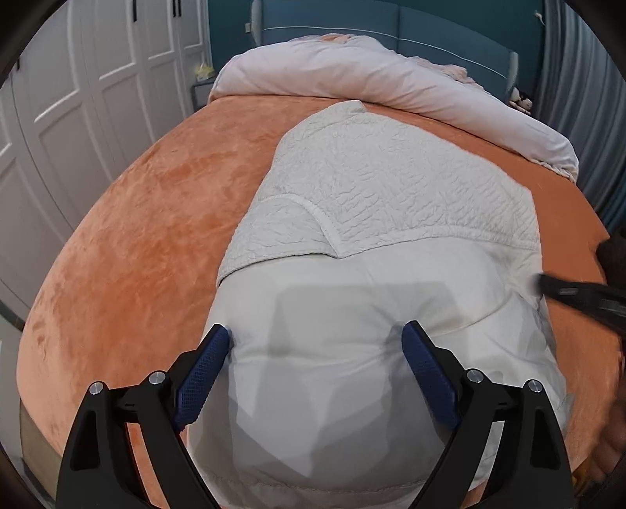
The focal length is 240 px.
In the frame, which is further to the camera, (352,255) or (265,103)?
(265,103)

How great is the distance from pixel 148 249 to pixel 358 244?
0.899ft

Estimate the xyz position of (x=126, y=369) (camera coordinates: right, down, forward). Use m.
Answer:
(-0.184, 0.105, 0.164)

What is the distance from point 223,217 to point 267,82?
0.68 m

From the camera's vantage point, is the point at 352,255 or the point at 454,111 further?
the point at 454,111

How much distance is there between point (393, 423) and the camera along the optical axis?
3.02 inches

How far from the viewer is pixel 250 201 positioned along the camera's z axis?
31.8 centimetres

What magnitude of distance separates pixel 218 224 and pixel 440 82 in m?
0.80

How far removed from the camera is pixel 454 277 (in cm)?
10.9

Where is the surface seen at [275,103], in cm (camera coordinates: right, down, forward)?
(-12.5, -49.7, 63.4)

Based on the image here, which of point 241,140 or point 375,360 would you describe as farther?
point 241,140

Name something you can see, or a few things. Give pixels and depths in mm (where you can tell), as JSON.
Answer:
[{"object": "bed", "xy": [137, 234], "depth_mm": 272}, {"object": "white garment", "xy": [384, 188]}]

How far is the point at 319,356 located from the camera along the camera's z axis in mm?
93

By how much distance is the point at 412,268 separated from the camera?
11.1 cm

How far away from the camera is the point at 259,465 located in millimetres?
72

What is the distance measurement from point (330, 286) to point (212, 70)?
6.524 ft

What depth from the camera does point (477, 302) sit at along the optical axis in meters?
0.10

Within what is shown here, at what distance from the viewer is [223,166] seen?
379mm
